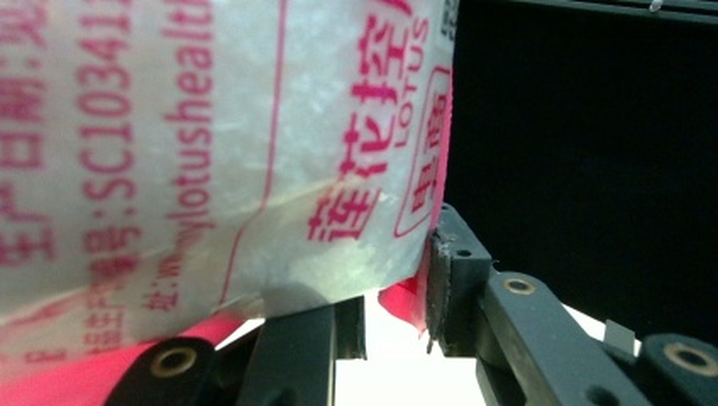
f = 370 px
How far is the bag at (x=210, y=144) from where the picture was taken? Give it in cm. ~4.6 centimeters
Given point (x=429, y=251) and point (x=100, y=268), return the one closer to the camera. point (x=100, y=268)
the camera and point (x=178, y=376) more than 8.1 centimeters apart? no
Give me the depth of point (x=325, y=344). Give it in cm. ~5.8 centimeters
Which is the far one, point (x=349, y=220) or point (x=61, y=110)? point (x=349, y=220)
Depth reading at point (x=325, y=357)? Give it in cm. ~5.5 centimeters
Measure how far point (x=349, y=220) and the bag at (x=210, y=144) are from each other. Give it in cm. ~2.6 centimeters
